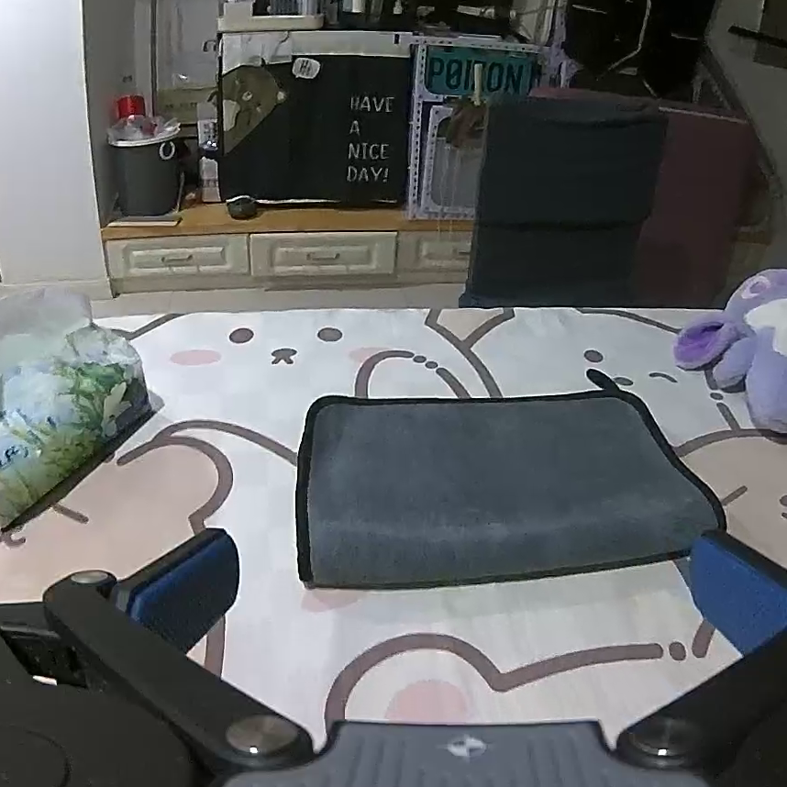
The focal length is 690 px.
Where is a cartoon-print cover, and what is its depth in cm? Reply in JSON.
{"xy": [601, 648], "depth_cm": 40.1}
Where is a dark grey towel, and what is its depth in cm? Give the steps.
Location: (412, 491)
Endpoints: (297, 493), (704, 485)
Apparent size = sqrt((704 - 297)**2 + (493 - 485)**2) = 407 px
Physical size ~ 30.0 cm
Distance = focal length * physical size / apparent size = 690 * 30.0 / 407 = 50.9 cm
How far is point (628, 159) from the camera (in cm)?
130.8
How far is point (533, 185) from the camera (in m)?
1.290
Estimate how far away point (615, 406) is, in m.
0.592
